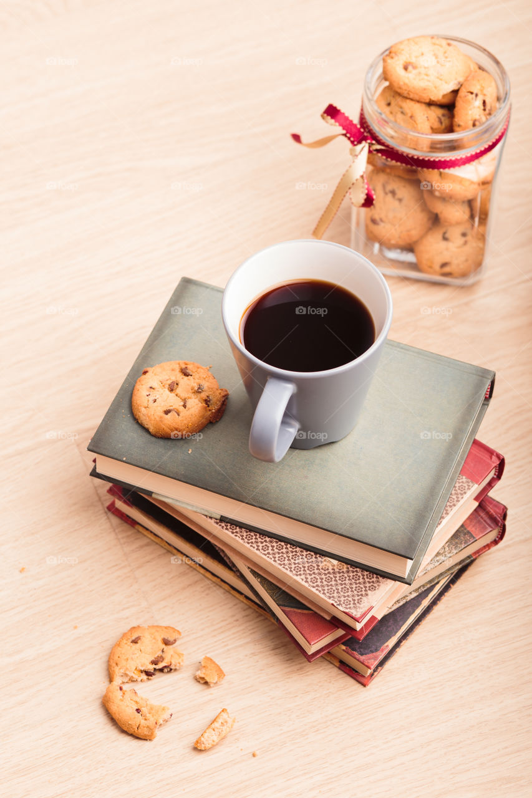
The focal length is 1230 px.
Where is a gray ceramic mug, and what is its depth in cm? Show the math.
Pixel: (304, 390)
Edges: (295, 447), (313, 239)
Span in pixels = √((313 − 295)² + (447 − 239)²) = 209 px
Real span ≈ 11.3 cm
Distance = focal length × real span ÷ span in pixels = 1230 × 11.3 ÷ 209 = 66.5 cm
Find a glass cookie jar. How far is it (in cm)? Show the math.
Pixel: (430, 185)
Edges: (415, 278), (454, 37)
Span in pixels = √((454 − 415)² + (278 − 37)²) = 244 px
Real span ≈ 15.7 cm
Distance = focal length × real span ÷ span in pixels = 1230 × 15.7 ÷ 244 = 79.1 cm
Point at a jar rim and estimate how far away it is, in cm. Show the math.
Pixel: (440, 139)
Edges: (366, 115), (508, 110)
Span in pixels = √((508 − 366)² + (115 − 110)²) = 142 px
Real span ≈ 8.8 cm
Distance = focal length × real span ÷ span in pixels = 1230 × 8.8 ÷ 142 = 76.2 cm
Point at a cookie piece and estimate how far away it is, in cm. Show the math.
Pixel: (177, 399)
Edges: (131, 402), (228, 394)
Span in pixels = √((228 − 131)² + (402 − 394)²) = 97 px
Real span ≈ 5.6 cm
Distance = focal length × real span ÷ span in pixels = 1230 × 5.6 ÷ 97 = 71.0 cm
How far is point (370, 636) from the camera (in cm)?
69.4
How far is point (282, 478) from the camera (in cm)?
68.4
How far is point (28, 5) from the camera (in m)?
1.011
